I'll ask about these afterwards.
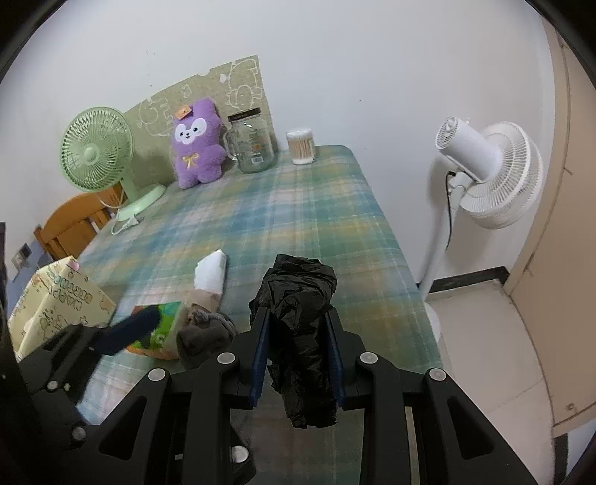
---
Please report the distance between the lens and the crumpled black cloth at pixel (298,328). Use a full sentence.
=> The crumpled black cloth at pixel (298,328) lies at roughly 0.101 meters from the camera.
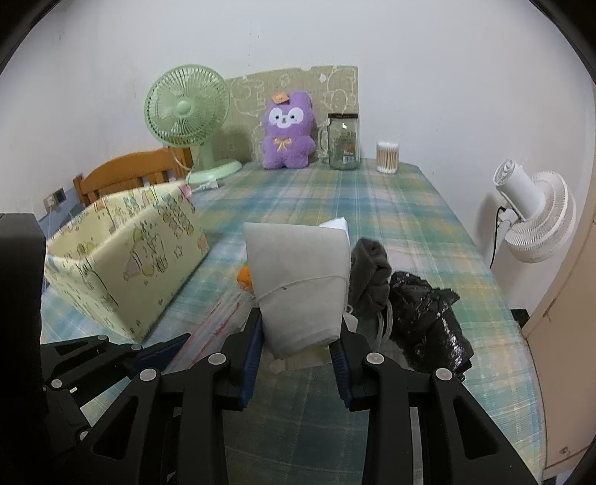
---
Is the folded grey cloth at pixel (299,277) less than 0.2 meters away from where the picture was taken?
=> Yes.
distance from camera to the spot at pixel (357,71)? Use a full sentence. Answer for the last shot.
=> The spot at pixel (357,71) sits 0.486 meters from the camera.
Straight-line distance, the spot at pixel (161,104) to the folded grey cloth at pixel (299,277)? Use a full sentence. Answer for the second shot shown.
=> A string stretched from the spot at pixel (161,104) to the folded grey cloth at pixel (299,277) would measure 0.570 meters.
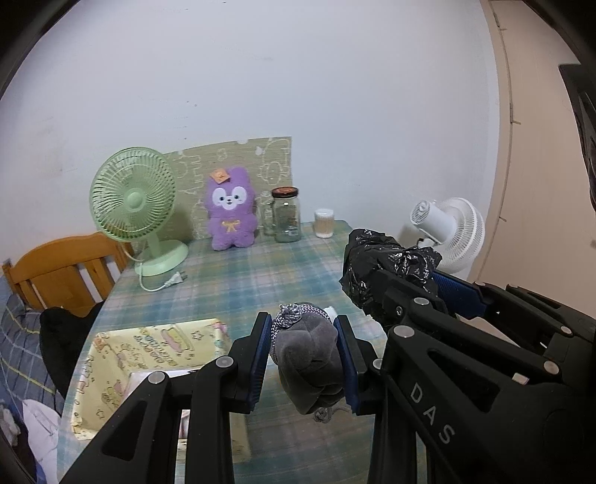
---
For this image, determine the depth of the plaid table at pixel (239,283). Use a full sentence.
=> The plaid table at pixel (239,283) appears at a camera distance of 0.479 meters.
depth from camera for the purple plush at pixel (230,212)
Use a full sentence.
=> The purple plush at pixel (230,212) has a depth from the camera of 0.569 meters.
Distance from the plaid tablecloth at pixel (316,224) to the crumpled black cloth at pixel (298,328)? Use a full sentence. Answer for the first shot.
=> The estimated distance from the plaid tablecloth at pixel (316,224) to the crumpled black cloth at pixel (298,328) is 0.204 meters.
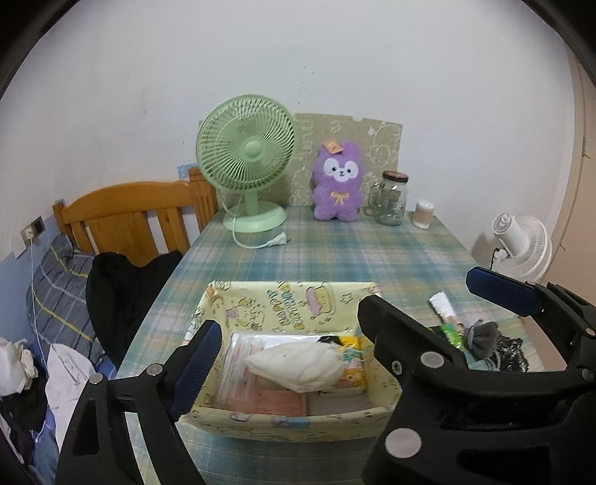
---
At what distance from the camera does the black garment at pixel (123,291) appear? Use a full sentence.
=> From where the picture was taken, the black garment at pixel (123,291) is about 0.606 meters away.
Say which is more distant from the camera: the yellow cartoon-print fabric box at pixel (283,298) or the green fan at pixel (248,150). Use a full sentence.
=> Between the yellow cartoon-print fabric box at pixel (283,298) and the green fan at pixel (248,150), the object deeper in the scene is the green fan.
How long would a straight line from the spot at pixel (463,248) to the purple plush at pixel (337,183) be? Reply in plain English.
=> Straight-line distance, the spot at pixel (463,248) to the purple plush at pixel (337,183): 0.392 meters.
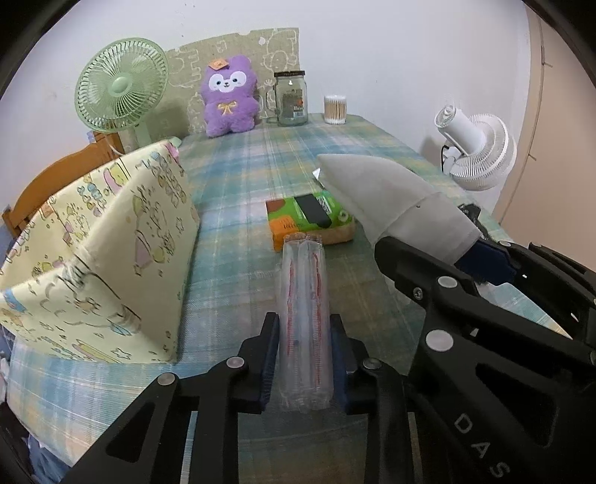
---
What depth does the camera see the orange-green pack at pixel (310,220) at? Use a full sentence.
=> The orange-green pack at pixel (310,220) sits 0.182 meters from the camera.
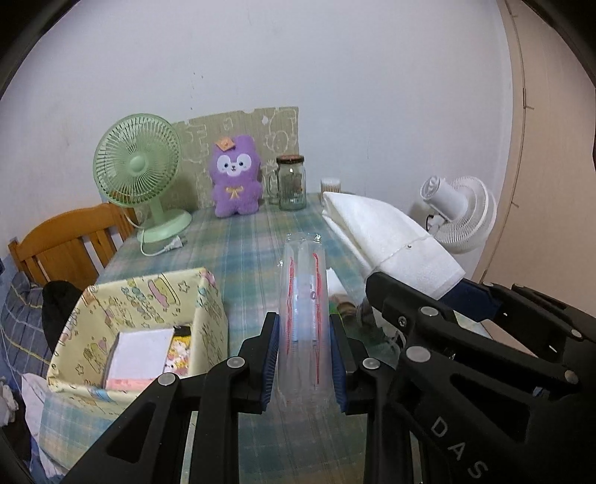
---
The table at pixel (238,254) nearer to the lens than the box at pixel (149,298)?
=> No.
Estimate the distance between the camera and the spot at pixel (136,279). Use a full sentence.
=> The spot at pixel (136,279) sits 0.227 meters from the camera.
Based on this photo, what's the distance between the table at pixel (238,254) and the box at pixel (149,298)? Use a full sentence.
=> The box at pixel (149,298) lies at a distance from the table at pixel (238,254) of about 0.223 meters.
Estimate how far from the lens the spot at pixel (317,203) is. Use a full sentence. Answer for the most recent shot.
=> The spot at pixel (317,203) lies at roughly 0.649 meters from the camera.
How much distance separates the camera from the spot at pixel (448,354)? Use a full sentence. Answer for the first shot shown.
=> The picture puts the spot at pixel (448,354) at a depth of 0.737 meters.
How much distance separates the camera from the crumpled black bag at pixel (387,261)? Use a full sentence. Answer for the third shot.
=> In camera coordinates, the crumpled black bag at pixel (387,261) has a depth of 0.132 meters.
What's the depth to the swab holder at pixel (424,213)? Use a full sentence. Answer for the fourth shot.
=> The swab holder at pixel (424,213) sits 0.574 meters from the camera.
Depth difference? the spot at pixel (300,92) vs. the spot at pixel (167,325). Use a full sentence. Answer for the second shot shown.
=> The range offset of the spot at pixel (300,92) beyond the spot at pixel (167,325) is 0.351 meters.
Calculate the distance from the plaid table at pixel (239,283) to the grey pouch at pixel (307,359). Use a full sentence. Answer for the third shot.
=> As the crow flies, the plaid table at pixel (239,283) to the grey pouch at pixel (307,359) is 0.406 meters.
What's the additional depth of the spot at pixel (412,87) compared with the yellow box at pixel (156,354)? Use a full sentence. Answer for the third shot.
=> From the camera, the spot at pixel (412,87) is more distant than the yellow box at pixel (156,354) by 0.324 meters.
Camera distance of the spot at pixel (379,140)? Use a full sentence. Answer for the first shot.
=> Along the camera's viewing axis, the spot at pixel (379,140) is 0.529 meters out.
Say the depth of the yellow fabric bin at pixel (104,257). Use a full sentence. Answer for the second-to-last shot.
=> The depth of the yellow fabric bin at pixel (104,257) is 0.073 meters.
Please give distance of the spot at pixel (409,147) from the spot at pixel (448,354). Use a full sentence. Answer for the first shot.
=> From the spot at pixel (409,147) to the spot at pixel (448,354) it is 0.808 meters.
